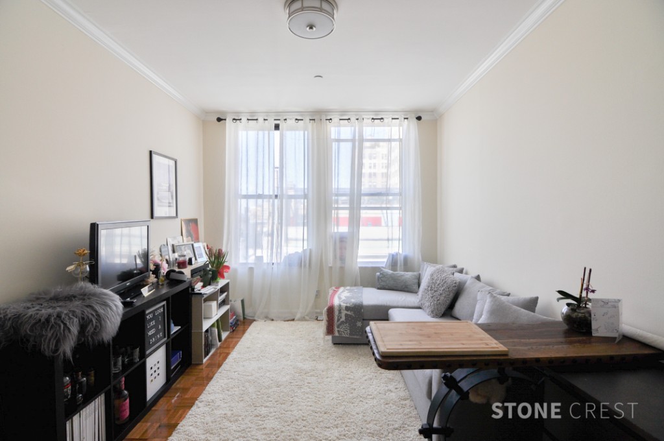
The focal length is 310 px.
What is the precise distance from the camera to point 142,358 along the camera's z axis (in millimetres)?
2199

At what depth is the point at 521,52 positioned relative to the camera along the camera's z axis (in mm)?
2344

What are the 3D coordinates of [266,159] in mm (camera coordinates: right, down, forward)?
(-887, -817, 4184)

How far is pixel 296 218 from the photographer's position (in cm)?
421

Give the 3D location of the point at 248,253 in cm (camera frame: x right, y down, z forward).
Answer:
(-114, 45, 424)

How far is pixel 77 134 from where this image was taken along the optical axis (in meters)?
2.12

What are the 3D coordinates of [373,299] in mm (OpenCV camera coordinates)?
(469, 890, 3479)

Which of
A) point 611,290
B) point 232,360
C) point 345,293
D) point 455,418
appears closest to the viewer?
point 455,418

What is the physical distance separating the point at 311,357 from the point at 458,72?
315cm

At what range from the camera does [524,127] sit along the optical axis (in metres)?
2.31

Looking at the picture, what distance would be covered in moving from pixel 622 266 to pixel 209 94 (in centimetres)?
386

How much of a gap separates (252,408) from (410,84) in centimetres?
333

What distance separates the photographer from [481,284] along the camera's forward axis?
2771mm

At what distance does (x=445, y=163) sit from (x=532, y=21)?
1.99 m

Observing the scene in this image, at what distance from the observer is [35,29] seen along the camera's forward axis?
1827 millimetres

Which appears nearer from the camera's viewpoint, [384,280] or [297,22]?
[297,22]

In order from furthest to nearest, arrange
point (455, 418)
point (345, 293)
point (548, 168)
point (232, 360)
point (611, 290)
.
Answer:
point (345, 293)
point (232, 360)
point (548, 168)
point (611, 290)
point (455, 418)

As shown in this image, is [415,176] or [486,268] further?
[415,176]

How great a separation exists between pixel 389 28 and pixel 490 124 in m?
1.29

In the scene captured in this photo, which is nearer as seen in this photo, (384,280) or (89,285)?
(89,285)

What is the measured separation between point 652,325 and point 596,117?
1068 millimetres

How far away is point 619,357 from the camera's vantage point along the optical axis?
1.22 m

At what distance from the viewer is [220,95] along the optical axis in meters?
3.58
